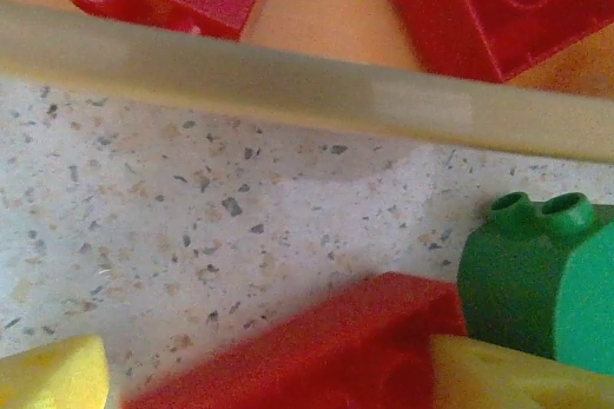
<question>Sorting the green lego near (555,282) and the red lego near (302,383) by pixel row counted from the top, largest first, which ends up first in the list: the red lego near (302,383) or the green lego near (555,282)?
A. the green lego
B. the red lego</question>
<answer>B. the red lego</answer>
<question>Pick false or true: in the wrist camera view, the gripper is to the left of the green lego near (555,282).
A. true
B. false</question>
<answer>A. true</answer>
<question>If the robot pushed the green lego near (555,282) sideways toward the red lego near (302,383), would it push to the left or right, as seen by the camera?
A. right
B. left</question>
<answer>B. left</answer>
